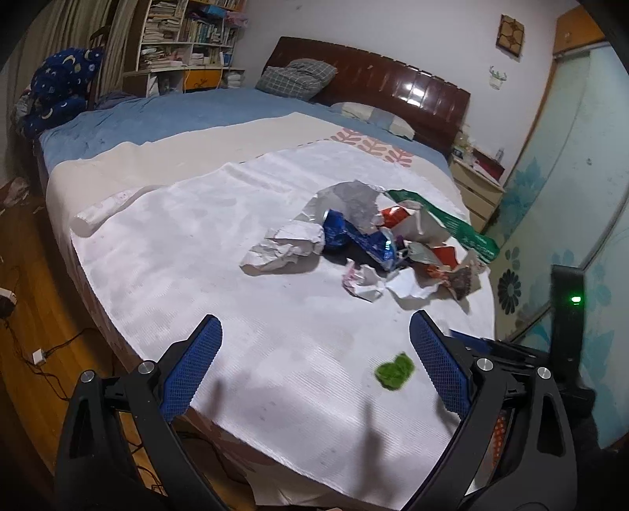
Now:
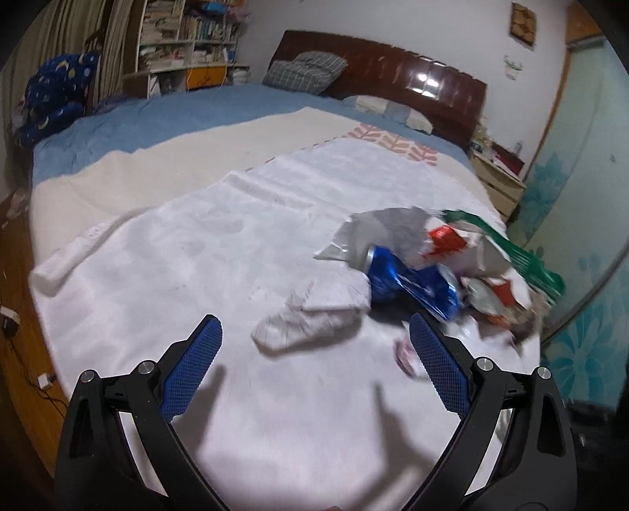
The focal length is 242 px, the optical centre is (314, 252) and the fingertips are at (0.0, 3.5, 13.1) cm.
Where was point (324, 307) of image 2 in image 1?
[289, 238]
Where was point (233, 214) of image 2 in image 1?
[228, 194]
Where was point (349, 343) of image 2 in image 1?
[309, 272]
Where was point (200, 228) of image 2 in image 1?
[202, 202]
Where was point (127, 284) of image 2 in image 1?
[149, 229]
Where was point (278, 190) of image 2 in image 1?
[265, 178]
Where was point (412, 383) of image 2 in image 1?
[354, 298]
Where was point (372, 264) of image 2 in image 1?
[326, 219]
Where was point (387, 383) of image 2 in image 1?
[334, 296]
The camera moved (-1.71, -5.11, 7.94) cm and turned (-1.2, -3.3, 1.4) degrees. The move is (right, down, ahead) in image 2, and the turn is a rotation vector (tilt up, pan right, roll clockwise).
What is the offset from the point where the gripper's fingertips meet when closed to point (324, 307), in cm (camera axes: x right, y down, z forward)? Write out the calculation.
In image 1: (289, 238)
Lens distortion: small
Corrected for the turn = (289, 238) rotated by (1.2, 3.3, -1.4) degrees = (303, 233)
Parallax in y = 233 - 307 = -74 px
Pixels from centre = 233 - 252 = -19 px
Depth = (focal length · move down - pixels from centre · move ahead) / parallax = (242 · (-5.11) - (-19) · 7.94) / (-74) = (-1236.62 - (-150.86)) / (-74) = -1085.76 / (-74) = 14.7 cm
Right of the camera = (x - centre x) · depth / focal length = (324 - 314) · 14.7 / 242 = 0.6 cm
Down from the camera = (y - centre y) · depth / focal length = (307 - 252) · 14.7 / 242 = 3.3 cm
Offset = (right, down, depth) - fingertips = (0.6, 3.3, 14.7) - (0.0, 3.5, 13.1) = (0.6, -0.2, 1.6) cm
Would the fingertips close on that exact spot? no
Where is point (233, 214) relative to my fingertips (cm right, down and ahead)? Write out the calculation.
In image 1: (228, 194)
Lens distortion: too large to triangulate
Estimated depth ≈ 28.5 cm
Right of the camera ≈ -10.0 cm
Down from the camera ≈ -4.7 cm
Offset = (right, down, depth) - fingertips = (-10.0, -4.7, 28.5) - (0.0, 3.5, 13.1) = (-10.0, -8.2, 15.4) cm
Would the fingertips close on that exact spot? no
